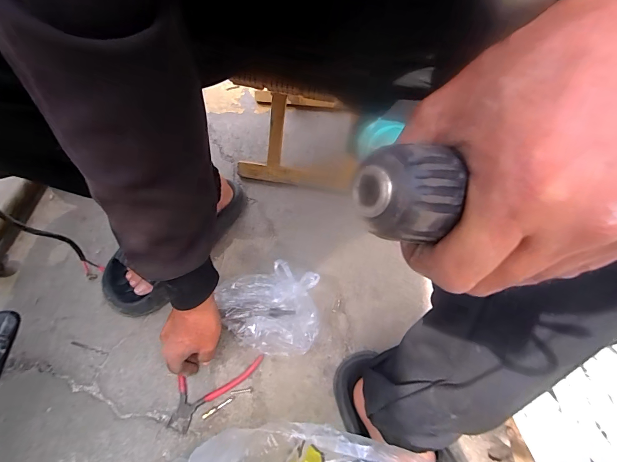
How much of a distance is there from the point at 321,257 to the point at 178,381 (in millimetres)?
300

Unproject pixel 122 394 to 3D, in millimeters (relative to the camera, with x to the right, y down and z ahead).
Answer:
(-270, 237, 487)

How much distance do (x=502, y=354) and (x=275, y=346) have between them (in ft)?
1.069

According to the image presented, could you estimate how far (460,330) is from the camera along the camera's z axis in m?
0.305

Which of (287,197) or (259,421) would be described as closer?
(259,421)

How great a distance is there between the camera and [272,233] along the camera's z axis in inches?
24.91

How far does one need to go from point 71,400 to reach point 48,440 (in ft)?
0.164

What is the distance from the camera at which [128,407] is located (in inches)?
18.83

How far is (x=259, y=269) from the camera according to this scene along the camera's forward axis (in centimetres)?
58.5

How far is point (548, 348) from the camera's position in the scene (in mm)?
238

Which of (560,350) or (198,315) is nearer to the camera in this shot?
(560,350)

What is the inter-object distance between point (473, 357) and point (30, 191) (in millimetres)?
775

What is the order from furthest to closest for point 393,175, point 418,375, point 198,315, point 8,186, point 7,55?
point 8,186, point 198,315, point 418,375, point 7,55, point 393,175

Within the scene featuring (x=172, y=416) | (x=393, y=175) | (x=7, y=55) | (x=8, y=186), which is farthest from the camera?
(x=8, y=186)

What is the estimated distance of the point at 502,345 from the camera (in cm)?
27.7

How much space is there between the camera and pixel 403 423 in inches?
13.11

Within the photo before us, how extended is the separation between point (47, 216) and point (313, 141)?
20.71 inches

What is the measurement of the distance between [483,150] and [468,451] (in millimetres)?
504

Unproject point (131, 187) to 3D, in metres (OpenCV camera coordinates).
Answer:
(-0.145, -0.036, 0.274)

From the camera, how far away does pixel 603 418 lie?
35.3cm

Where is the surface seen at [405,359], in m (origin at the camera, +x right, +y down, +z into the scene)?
(0.111, 0.148, 0.386)

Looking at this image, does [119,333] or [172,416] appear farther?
[119,333]

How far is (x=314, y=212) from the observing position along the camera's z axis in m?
0.655
